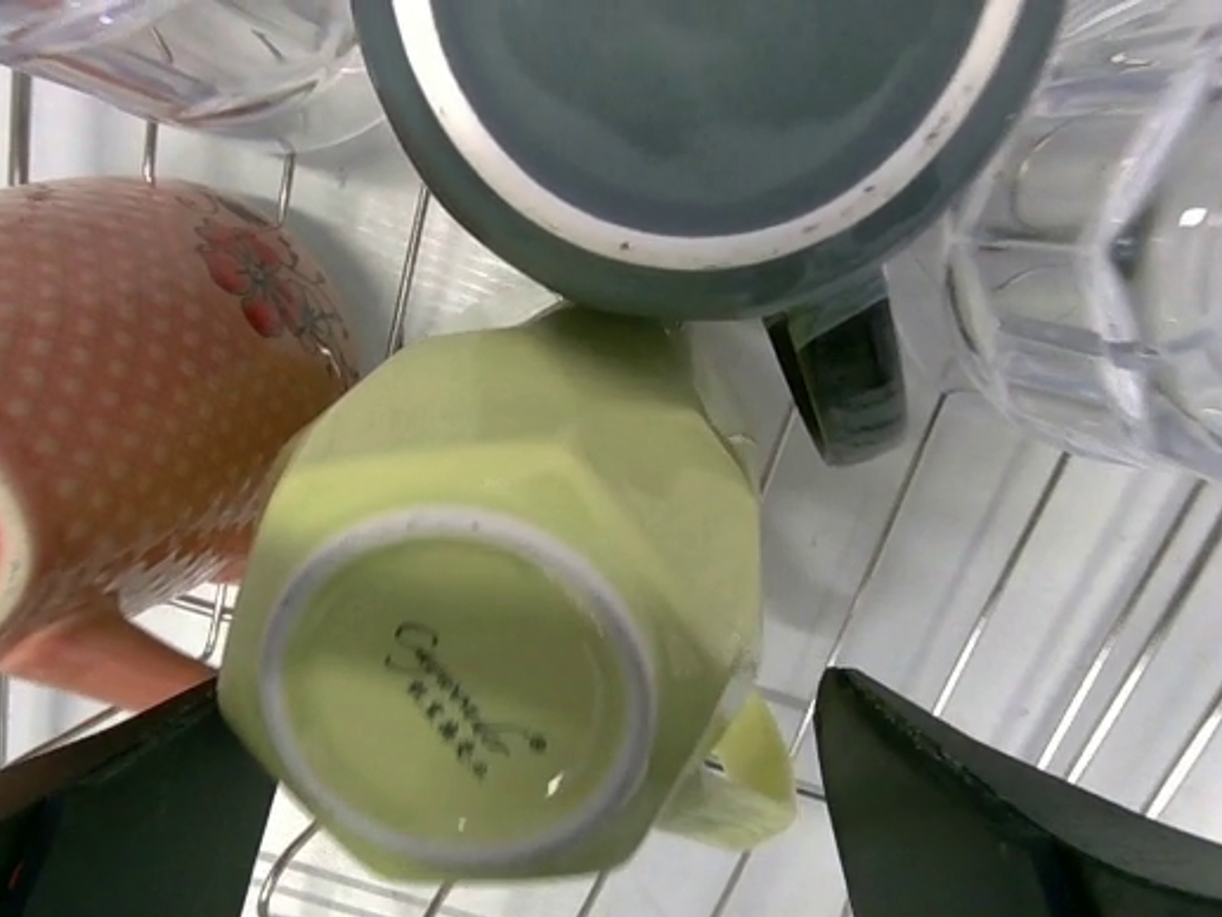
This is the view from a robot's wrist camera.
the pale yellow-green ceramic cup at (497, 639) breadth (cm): 6
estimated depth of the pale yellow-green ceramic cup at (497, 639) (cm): 10
